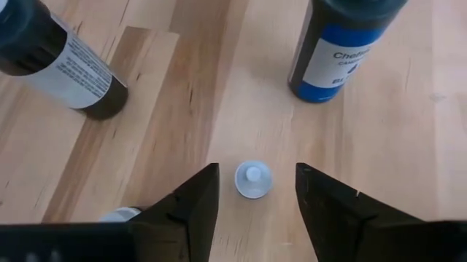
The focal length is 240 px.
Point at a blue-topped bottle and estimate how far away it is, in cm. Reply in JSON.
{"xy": [346, 24], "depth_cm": 8.9}
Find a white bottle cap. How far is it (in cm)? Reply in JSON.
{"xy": [122, 214], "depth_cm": 10.8}
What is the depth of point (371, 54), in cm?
16.4
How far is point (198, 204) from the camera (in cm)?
6.9
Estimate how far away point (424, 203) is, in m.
0.13
